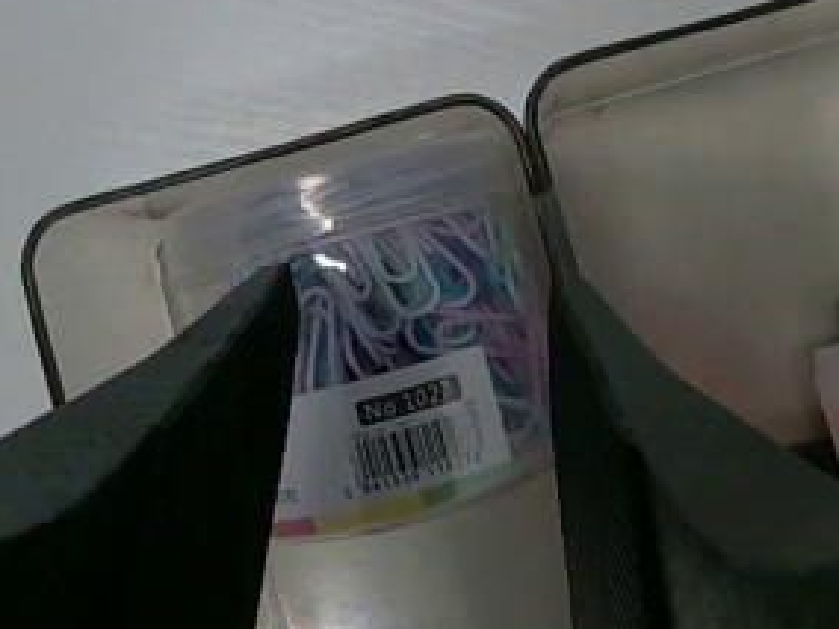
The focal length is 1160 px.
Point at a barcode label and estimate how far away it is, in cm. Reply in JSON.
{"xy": [403, 432], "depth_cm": 16.8}
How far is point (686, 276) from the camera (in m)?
0.227
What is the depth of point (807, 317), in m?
0.225
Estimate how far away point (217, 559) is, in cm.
10.4
